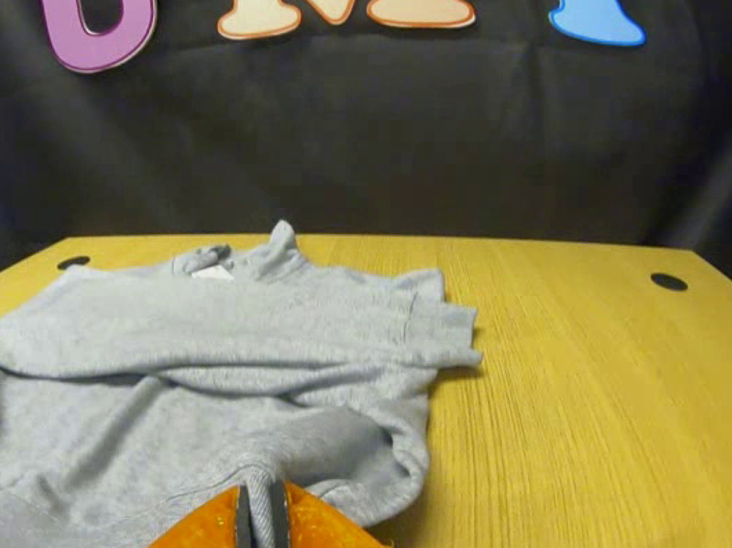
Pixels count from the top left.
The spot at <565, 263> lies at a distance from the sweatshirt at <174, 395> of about fifty-one centimetres.
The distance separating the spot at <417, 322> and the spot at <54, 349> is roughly thirty-three centimetres.
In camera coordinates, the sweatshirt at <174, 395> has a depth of twenty-nine centimetres.
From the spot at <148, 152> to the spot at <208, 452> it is fifty-nine centimetres.
